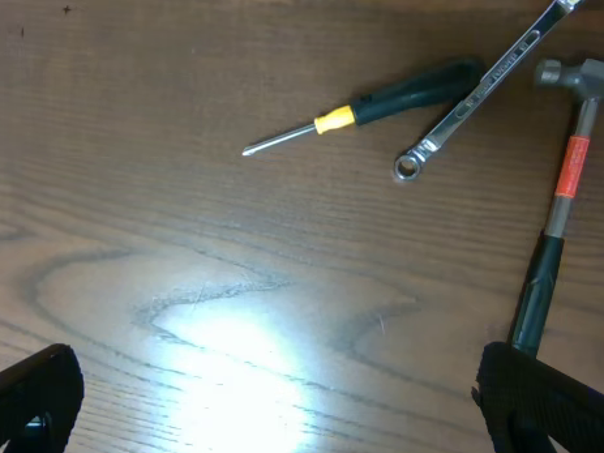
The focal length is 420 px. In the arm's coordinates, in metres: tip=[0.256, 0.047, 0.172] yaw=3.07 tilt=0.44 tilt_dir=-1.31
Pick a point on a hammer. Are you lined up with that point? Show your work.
Hammer: pixel (595, 78)
Going straight down, the gripper lands at: (315, 272)
Error right in the image ≈ 0.157 m
Error up in the image ≈ 0.115 m
Image right, in the arm's axes = (cos(yaw), sin(yaw)) = (cos(3.07), sin(3.07)) = (-0.997, 0.072)
Image up, in the arm's axes = (-sin(yaw), cos(yaw)) = (-0.072, -0.997)
Move = error right × image right + error up × image up = 0.157 × (-0.997, 0.072) + 0.115 × (-0.072, -0.997) = (-0.165, -0.103) m
Target = tip + move = (0.256, 0.047) + (-0.165, -0.103) = (0.091, -0.056) m
Length of the move = √((-0.165)² + (-0.103)²) = 0.195 m
Lined up (within 0.02 m)? 0.195 ≥ 0.02, so no
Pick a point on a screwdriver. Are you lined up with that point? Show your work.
Screwdriver: pixel (436, 86)
Going straight down, the gripper lands at: (315, 272)
Error right in the image ≈ 0.070 m
Error up in the image ≈ 0.112 m
Image right, in the arm's axes = (cos(yaw), sin(yaw)) = (cos(3.07), sin(3.07)) = (-0.997, 0.072)
Image up, in the arm's axes = (-sin(yaw), cos(yaw)) = (-0.072, -0.997)
Move = error right × image right + error up × image up = 0.070 × (-0.997, 0.072) + 0.112 × (-0.072, -0.997) = (-0.078, -0.107) m
Target = tip + move = (0.256, 0.047) + (-0.078, -0.107) = (0.178, -0.060) m
Length of the move = √((-0.078)² + (-0.107)²) = 0.132 m
Lined up (within 0.02 m)? 0.132 ≥ 0.02, so no
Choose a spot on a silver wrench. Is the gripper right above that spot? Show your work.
Silver wrench: pixel (491, 82)
Going straight down, the gripper lands at: (315, 272)
Error right in the image ≈ 0.103 m
Error up in the image ≈ 0.116 m
Image right, in the arm's axes = (cos(yaw), sin(yaw)) = (cos(3.07), sin(3.07)) = (-0.997, 0.072)
Image up, in the arm's axes = (-sin(yaw), cos(yaw)) = (-0.072, -0.997)
Move = error right × image right + error up × image up = 0.103 × (-0.997, 0.072) + 0.116 × (-0.072, -0.997) = (-0.111, -0.108) m
Target = tip + move = (0.256, 0.047) + (-0.111, -0.108) = (0.145, -0.061) m
Length of the move = √((-0.111)² + (-0.108)²) = 0.155 m
Lined up (within 0.02 m)? 0.155 ≥ 0.02, so no
